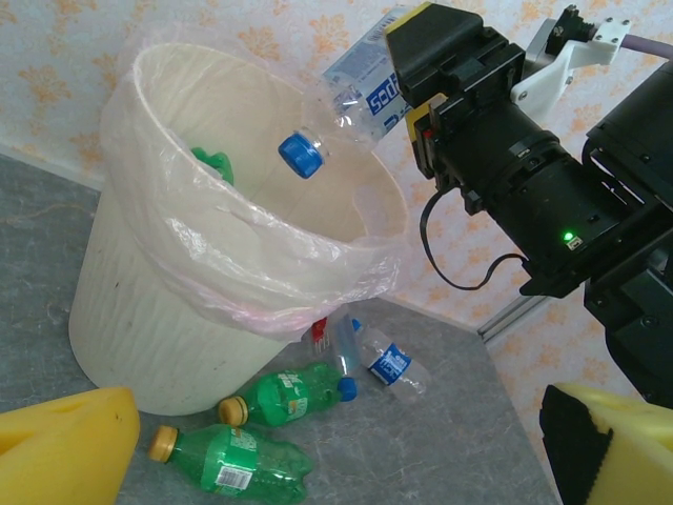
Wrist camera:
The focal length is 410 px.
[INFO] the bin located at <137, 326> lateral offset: 7 inches left
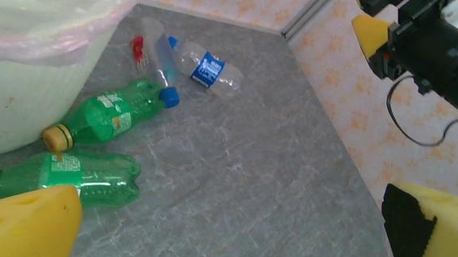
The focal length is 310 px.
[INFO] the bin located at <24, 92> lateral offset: 7 inches left
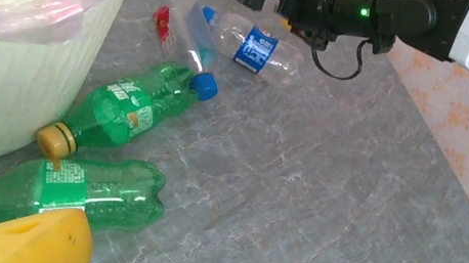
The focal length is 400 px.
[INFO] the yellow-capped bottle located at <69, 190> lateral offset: 7 inches left
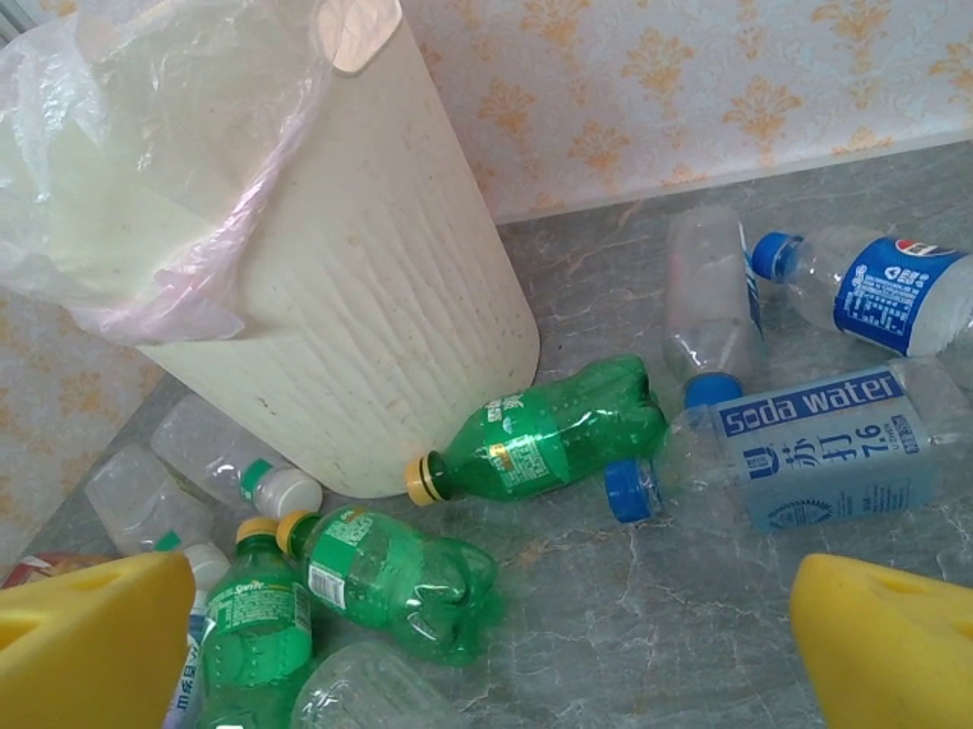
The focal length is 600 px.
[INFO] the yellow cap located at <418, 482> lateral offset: 2 inches left
